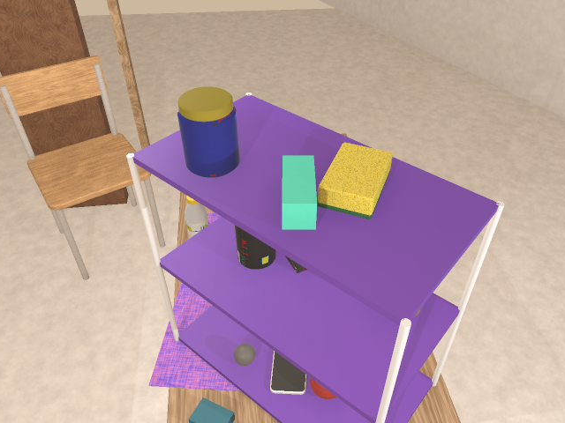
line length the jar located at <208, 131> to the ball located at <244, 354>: 49.8 cm.
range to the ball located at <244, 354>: 96.4 cm.
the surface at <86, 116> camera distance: 239.6 cm.
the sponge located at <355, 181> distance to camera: 63.7 cm.
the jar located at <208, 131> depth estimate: 64.5 cm.
